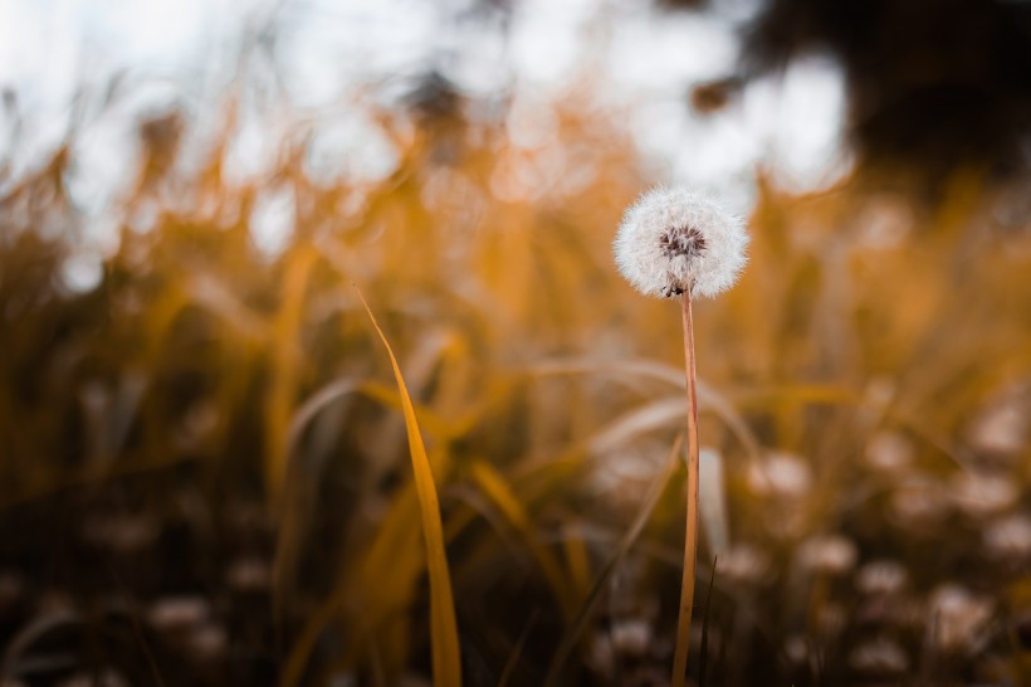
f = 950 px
object width the curved grass blade located at [522, 527]	8 millimeters
the dandelion seed located at [679, 244] - width	40 millimeters
distance the curved grass blade located at [522, 527] to the dandelion seed located at [679, 244]	193 millimeters
farther item, the dandelion seed located at [679, 244] vs the curved grass blade located at [522, 527]	the curved grass blade
